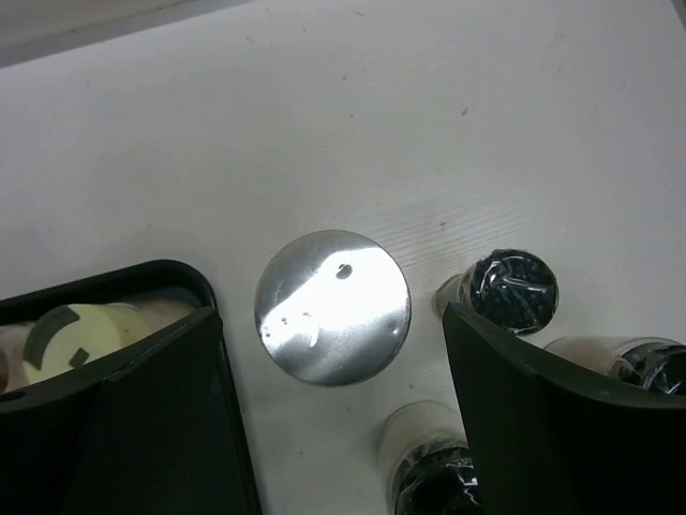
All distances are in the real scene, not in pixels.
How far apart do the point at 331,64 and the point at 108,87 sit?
0.18 meters

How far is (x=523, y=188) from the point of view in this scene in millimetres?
311

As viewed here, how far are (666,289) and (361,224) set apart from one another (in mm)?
222

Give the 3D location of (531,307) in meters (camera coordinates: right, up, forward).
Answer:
(0.086, -0.021, 0.193)

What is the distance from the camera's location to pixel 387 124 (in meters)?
0.32

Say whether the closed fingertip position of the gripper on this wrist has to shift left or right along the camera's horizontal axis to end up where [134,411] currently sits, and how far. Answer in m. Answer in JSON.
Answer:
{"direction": "left", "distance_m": 0.039}

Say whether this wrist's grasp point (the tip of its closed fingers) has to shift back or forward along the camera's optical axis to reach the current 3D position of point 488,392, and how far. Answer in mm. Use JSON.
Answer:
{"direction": "back", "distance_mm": 45}

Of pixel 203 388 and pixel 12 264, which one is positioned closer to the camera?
pixel 203 388

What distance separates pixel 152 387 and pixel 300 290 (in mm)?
67

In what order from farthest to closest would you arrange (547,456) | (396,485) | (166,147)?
(166,147) → (396,485) → (547,456)

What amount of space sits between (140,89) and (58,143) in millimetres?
76

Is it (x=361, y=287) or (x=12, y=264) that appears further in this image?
(x=12, y=264)

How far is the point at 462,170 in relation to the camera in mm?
314

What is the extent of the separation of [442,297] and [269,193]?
0.479 ft

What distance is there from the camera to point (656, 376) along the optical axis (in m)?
0.18

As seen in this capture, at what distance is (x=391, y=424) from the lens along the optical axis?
0.888ft

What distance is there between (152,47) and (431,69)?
22.4cm

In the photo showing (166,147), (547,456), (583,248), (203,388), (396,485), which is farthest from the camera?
(166,147)

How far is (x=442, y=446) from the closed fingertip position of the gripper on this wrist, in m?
0.09

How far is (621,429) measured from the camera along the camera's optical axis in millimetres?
54

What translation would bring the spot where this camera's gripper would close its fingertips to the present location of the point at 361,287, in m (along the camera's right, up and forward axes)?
(0.011, 0.010, 0.004)

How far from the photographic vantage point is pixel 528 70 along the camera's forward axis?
1.067ft

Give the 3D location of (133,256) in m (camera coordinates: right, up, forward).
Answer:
(-0.156, 0.003, 0.310)

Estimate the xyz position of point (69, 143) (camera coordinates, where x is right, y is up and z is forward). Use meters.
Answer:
(-0.215, 0.092, 0.325)

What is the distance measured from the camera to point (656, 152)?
1.025 feet

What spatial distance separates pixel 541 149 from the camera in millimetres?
315

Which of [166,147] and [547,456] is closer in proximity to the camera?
[547,456]
